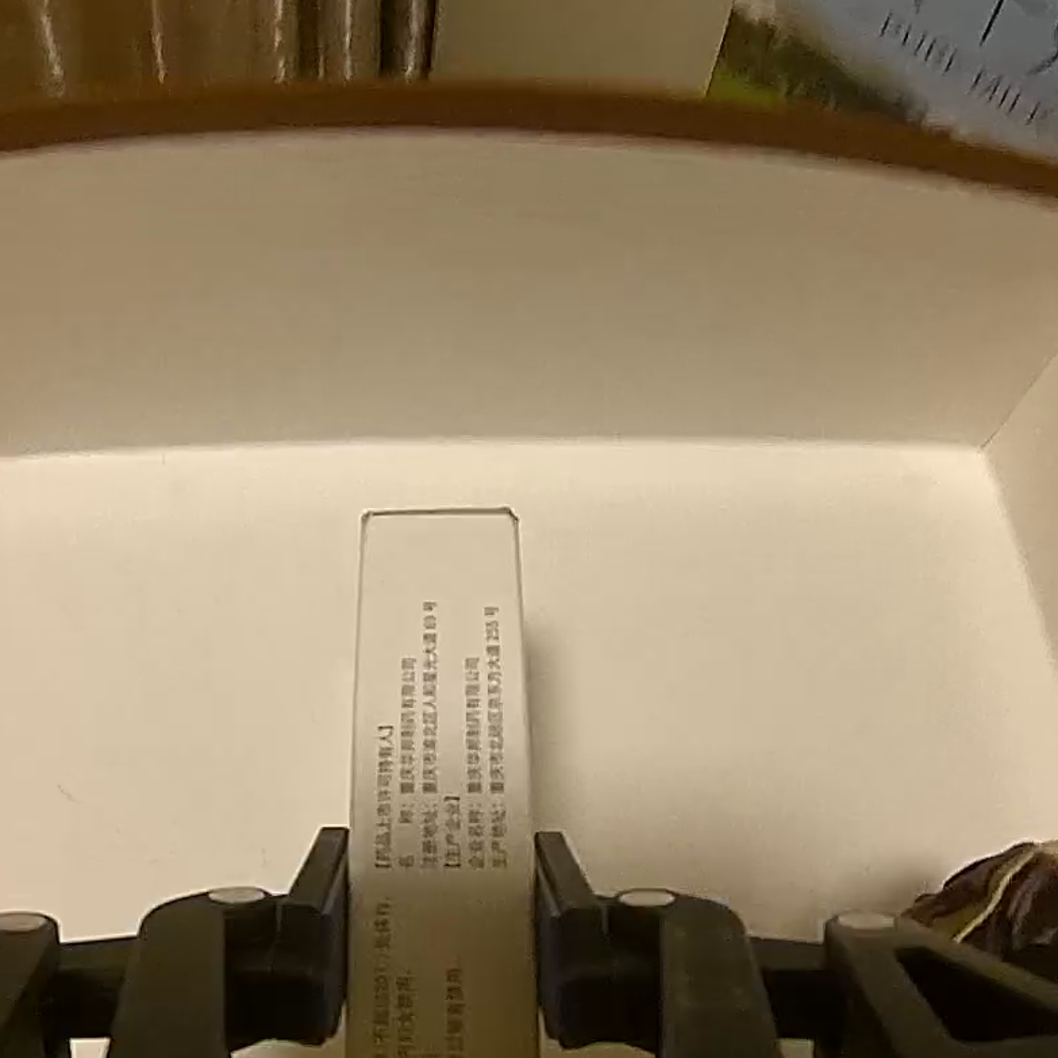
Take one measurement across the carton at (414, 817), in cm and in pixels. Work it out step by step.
Real size ≈ 2.5 cm
Opposite edges: (351, 817), (530, 817)
Apparent size = 530 - 351 = 179 px
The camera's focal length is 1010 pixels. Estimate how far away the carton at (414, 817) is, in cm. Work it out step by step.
Depth = focal length × real size / apparent size = 1010 × 2.5 / 179 = 14.1 cm
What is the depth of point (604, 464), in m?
0.280
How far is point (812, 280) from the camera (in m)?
0.226
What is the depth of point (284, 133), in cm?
18.1
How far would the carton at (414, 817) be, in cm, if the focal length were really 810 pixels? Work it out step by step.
Depth = focal length × real size / apparent size = 810 × 2.5 / 179 = 11.3 cm
